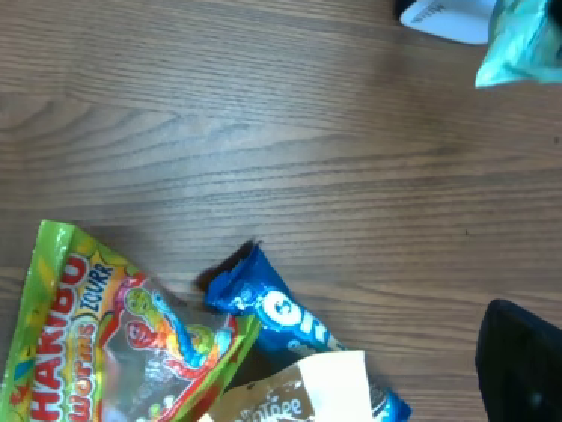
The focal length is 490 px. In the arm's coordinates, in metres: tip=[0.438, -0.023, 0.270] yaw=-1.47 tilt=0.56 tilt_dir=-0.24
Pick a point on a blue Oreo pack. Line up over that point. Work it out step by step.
Blue Oreo pack: pixel (249, 290)
Where the gripper would land: (134, 221)
Offset right in the image ≈ 0.080 m
Offset up in the image ≈ -0.046 m
Image right, in the arm's axes = (cos(yaw), sin(yaw)) = (cos(-1.47), sin(-1.47)) = (0.101, -0.995)
Image up, in the arm's axes = (-sin(yaw), cos(yaw)) = (0.995, 0.101)
Move = offset right × image right + offset up × image up = 0.080 × (0.101, -0.995) + (-0.046) × (0.995, 0.101) = (-0.038, -0.084) m
New position = tip + move = (0.438, -0.023) + (-0.038, -0.084) = (0.400, -0.107) m
Length of the move = √((-0.038)² + (-0.084)²) = 0.092 m
Lined up before the move (within 0.02 m)? 0.092 ≥ 0.02, so no
